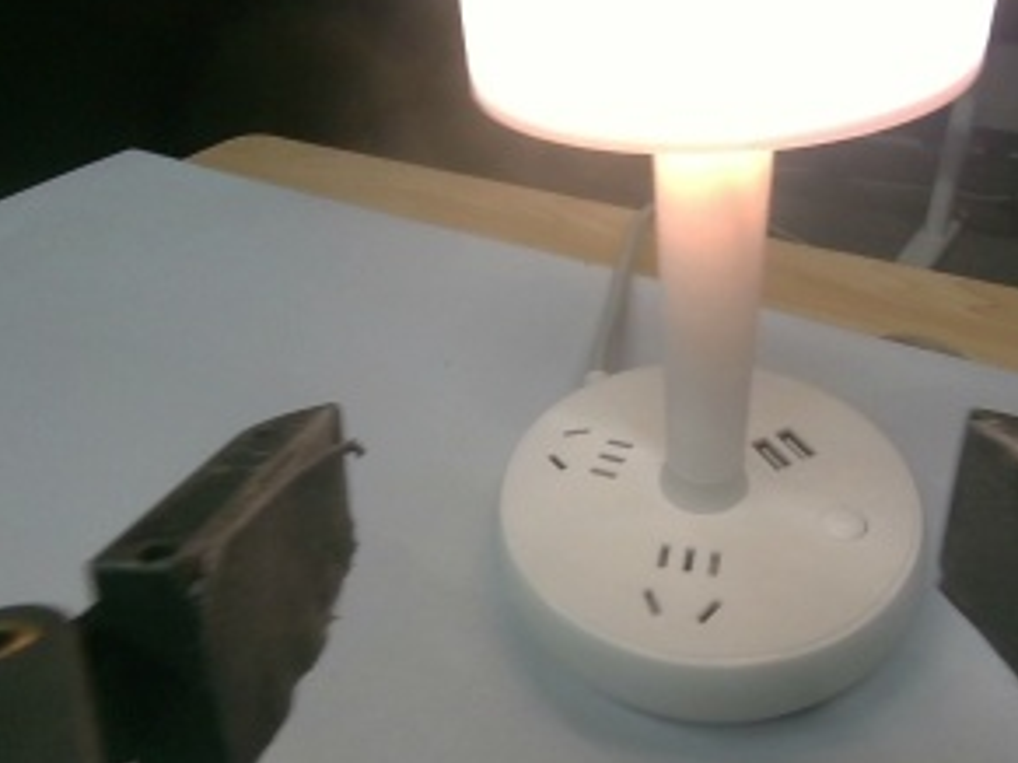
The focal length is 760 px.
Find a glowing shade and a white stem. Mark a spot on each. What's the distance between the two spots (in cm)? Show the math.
Glowing shade: pixel (613, 68), depth ≈ 11.2 cm
White stem: pixel (711, 183), depth ≈ 14.6 cm
Difference across the image ≈ 2.2 cm
Depth difference = 14.6 - 11.2 = 3.4 cm
Total distance = sqrt(difference across the image^2 + depth difference^2) = sqrt(2.2^2 + 3.4^2) = 4.0 cm
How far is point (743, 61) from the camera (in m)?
0.11
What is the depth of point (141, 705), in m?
0.07
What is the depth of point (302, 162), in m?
0.56
